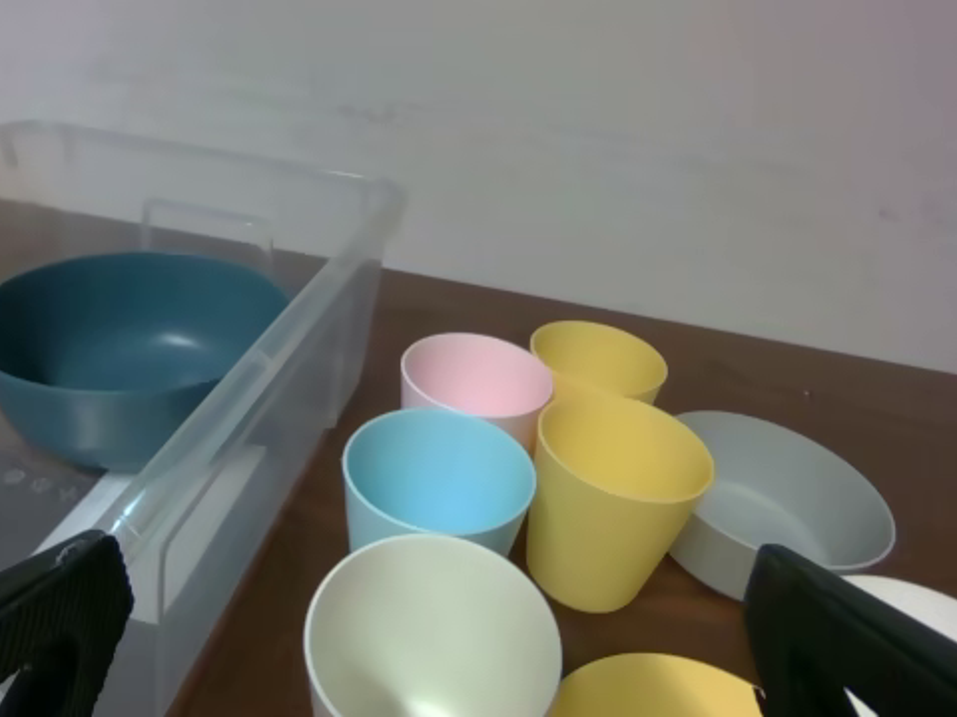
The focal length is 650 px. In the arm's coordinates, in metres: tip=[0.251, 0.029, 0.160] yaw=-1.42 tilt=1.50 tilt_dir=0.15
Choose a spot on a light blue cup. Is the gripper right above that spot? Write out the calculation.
Light blue cup: at (437, 484)
Spot straight below the gripper: below the image
Offset right in the image ≈ 0.011 m
Offset up in the image ≈ 0.167 m
Image right, in the arm's axes = (cos(yaw), sin(yaw)) = (cos(-1.42), sin(-1.42)) = (0.150, -0.989)
Image up, in the arm's axes = (-sin(yaw), cos(yaw)) = (0.989, 0.150)
Move = offset right × image right + offset up × image up = 0.011 × (0.150, -0.989) + 0.167 × (0.989, 0.150) = (0.167, 0.014) m
Goal = tip + move = (0.251, 0.029) + (0.167, 0.014) = (0.418, 0.043) m
Distance to move = √(0.167² + 0.014²) = 0.168 m
Lined up (within 0.02 m)? 0.168 ≥ 0.02, so no
